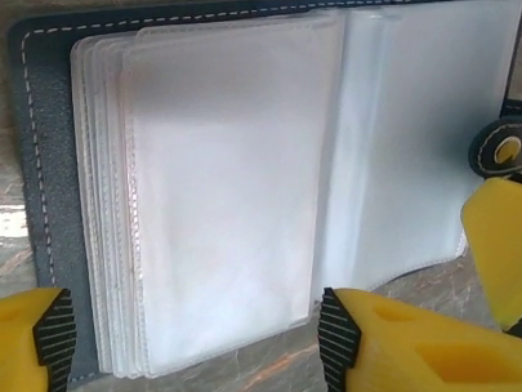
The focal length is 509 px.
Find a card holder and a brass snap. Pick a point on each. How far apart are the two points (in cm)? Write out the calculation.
Card holder: pixel (47, 239), depth ~ 12.3 cm
Brass snap: pixel (509, 151), depth ~ 15.8 cm
Offset across the image ~ 13.6 cm
Depth offset = 15.8 - 12.3 = 3.5 cm
Total distance = sqrt(offset across the image**2 + depth offset**2) = sqrt(13.6**2 + 3.5**2) = 14.0 cm
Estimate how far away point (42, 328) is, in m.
0.076
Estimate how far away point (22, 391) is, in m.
0.068
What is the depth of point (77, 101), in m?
0.112
